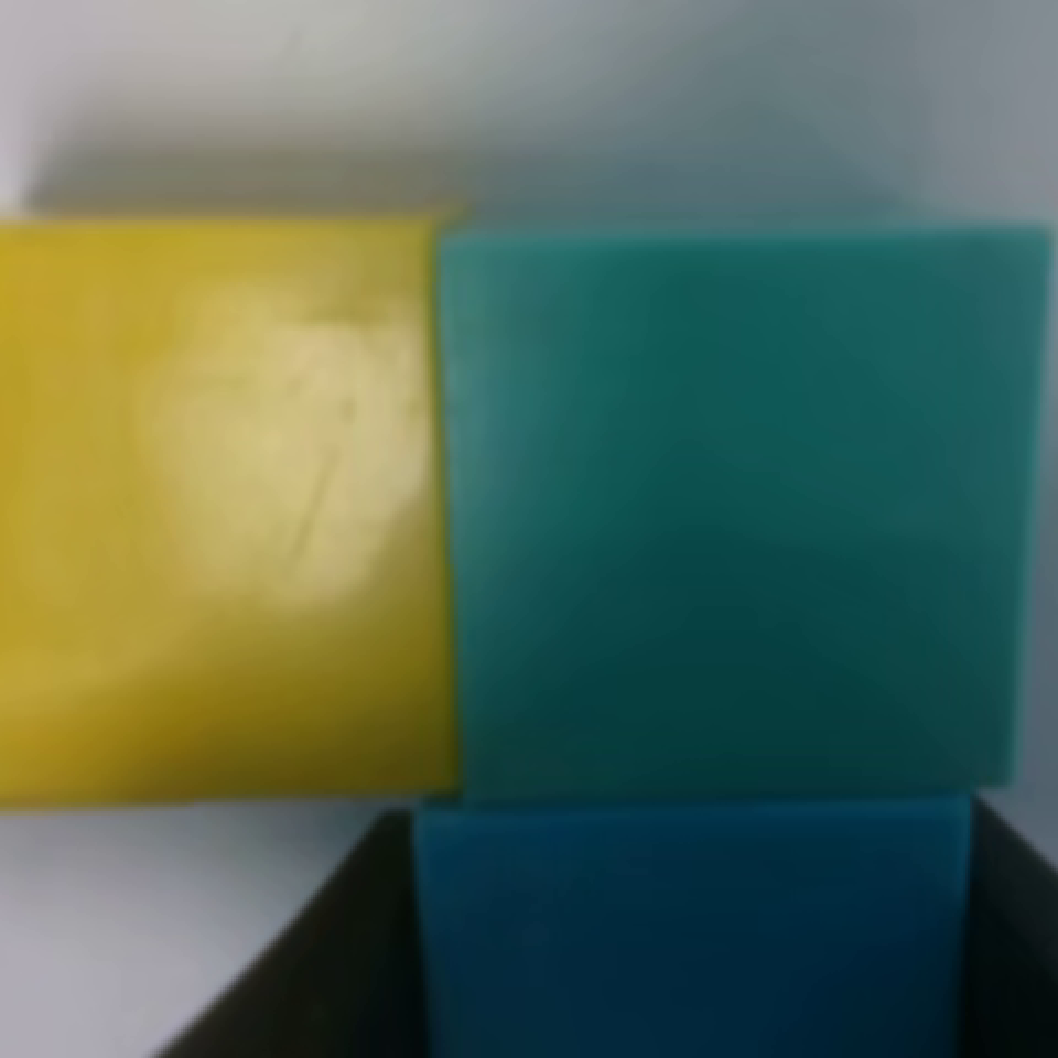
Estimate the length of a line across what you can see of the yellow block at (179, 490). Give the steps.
Physical size ≈ 3.9 cm
Opposite edges: (175, 222), (184, 801)
Size in pixels = sqrt((184 - 175)^2 + (801 - 222)^2) = 579 px
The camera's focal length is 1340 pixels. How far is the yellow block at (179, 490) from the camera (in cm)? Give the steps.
Depth = focal length * physical size / size in pixels = 1340 * 3.9 / 579 = 9.0 cm
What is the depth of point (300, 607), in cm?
9.0
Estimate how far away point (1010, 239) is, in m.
0.09
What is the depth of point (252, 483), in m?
0.09
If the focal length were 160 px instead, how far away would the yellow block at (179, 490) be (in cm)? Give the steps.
Depth = focal length * physical size / size in pixels = 160 * 3.9 / 579 = 1.1 cm
